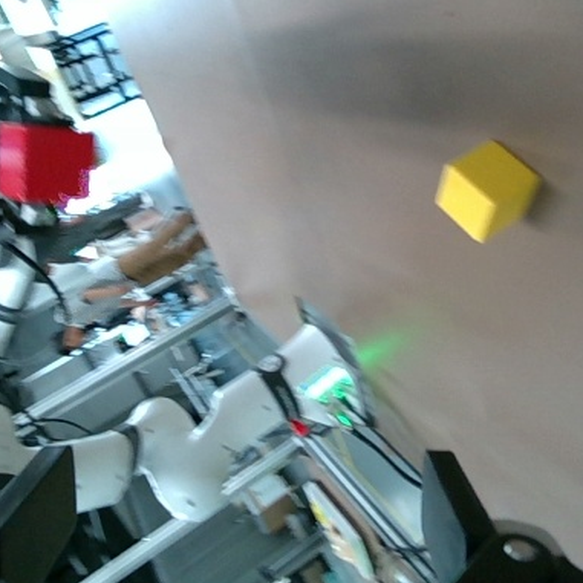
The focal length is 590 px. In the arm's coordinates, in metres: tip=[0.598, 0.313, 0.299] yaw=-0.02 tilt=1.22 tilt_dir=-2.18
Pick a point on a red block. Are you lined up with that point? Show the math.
Red block: at (43, 166)
Where the gripper would land, going straight down: right of the image
Offset right in the image ≈ -0.279 m
Offset up in the image ≈ -0.145 m
Image right, in the arm's axes = (cos(yaw), sin(yaw)) = (cos(-0.02), sin(-0.02)) = (1.000, -0.020)
Image up, in the arm's axes = (-sin(yaw), cos(yaw)) = (0.020, 1.000)
Move = offset right · image right + offset up · image up = -0.279 · (1.000, -0.020) + (-0.145) · (0.020, 1.000) = (-0.282, -0.139) m
Target = tip + move = (0.598, 0.313) + (-0.282, -0.139) = (0.316, 0.174) m
Distance to move = √((-0.282)² + (-0.139)²) = 0.314 m
Lined up (within 0.02 m)? 0.314 ≥ 0.02, so no
